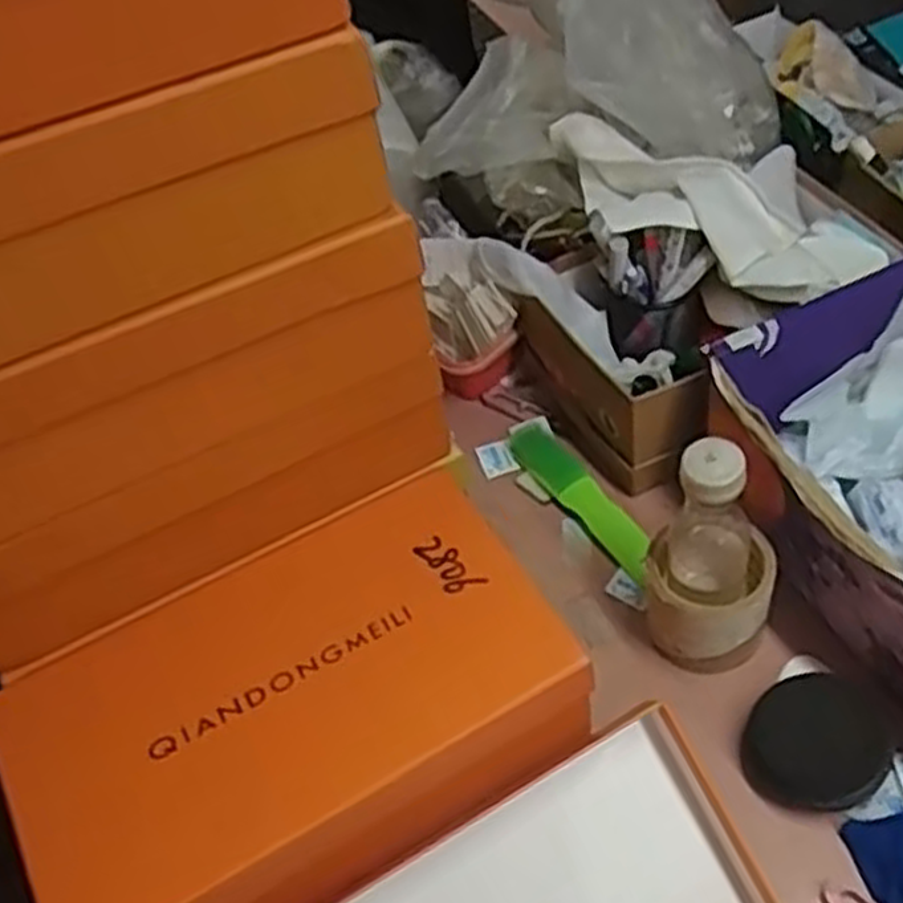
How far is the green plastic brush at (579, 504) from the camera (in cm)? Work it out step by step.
Opposite edges: (509, 433), (645, 573)
Physical span across the view ~ 16.1 cm
Span in pixels = sqrt((645 - 509)**2 + (573 - 433)**2) = 195 px
Focal length ~ 1000 px
Depth = focal length * physical span / span in pixels = 1000 * 16.1 / 195 = 82.6 cm
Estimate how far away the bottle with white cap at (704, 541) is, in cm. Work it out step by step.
Opposite edges: (737, 444), (687, 669)
Physical span across the view ~ 15.6 cm
Span in pixels = sqrt((737 - 687)**2 + (669 - 444)**2) = 230 px
Depth = focal length * physical span / span in pixels = 1000 * 15.6 / 230 = 67.8 cm
